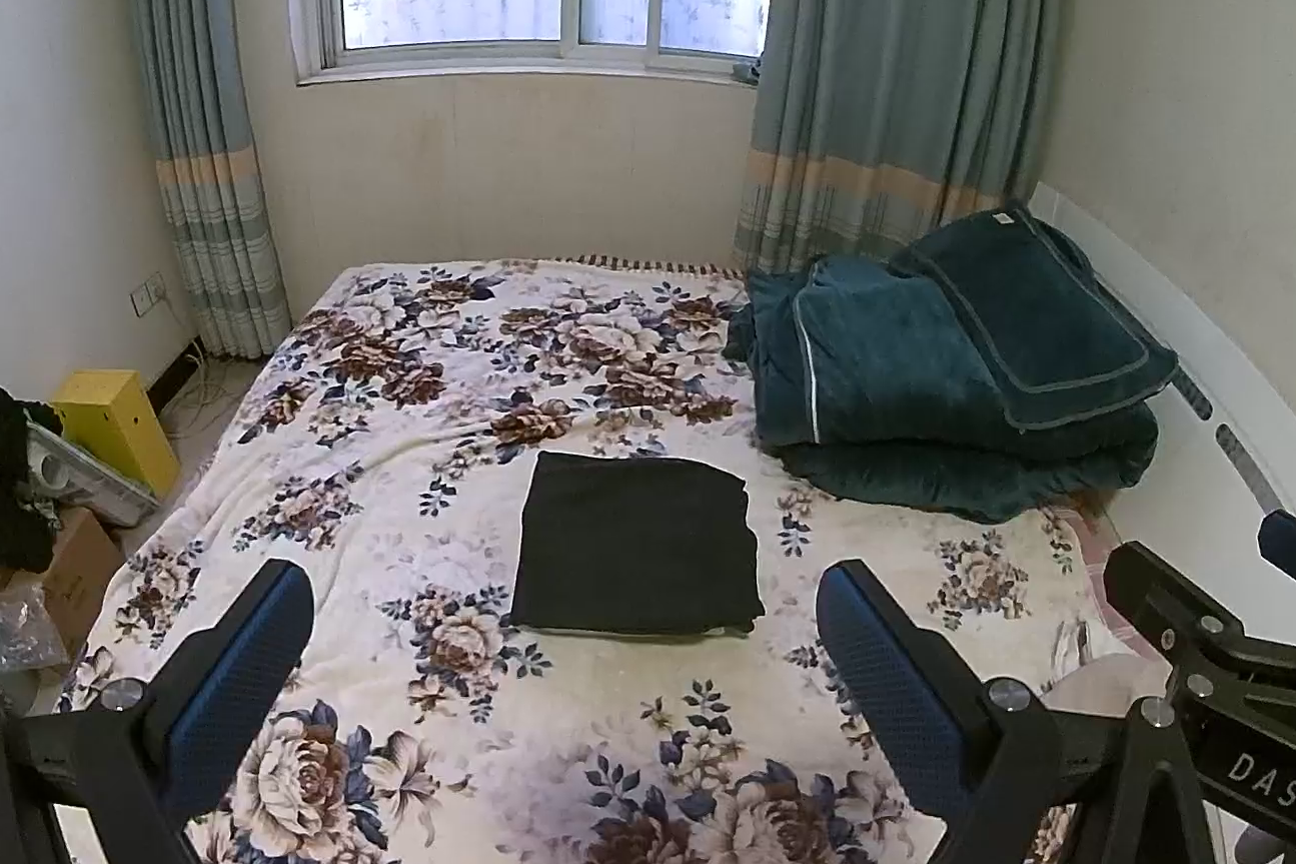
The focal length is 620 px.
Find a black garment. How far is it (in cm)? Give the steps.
Location: (631, 545)
Endpoints: (522, 540), (756, 551)
Span in pixels = sqrt((756 - 522)^2 + (551 - 540)^2) = 234 px
Physical span: about 31.1 cm
Distance = focal length * physical span / span in pixels = 620 * 31.1 / 234 = 82.4 cm
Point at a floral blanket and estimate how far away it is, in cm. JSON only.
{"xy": [464, 807], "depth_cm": 56.6}
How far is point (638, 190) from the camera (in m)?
1.626
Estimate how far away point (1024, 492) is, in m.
0.833
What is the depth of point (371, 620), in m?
0.762
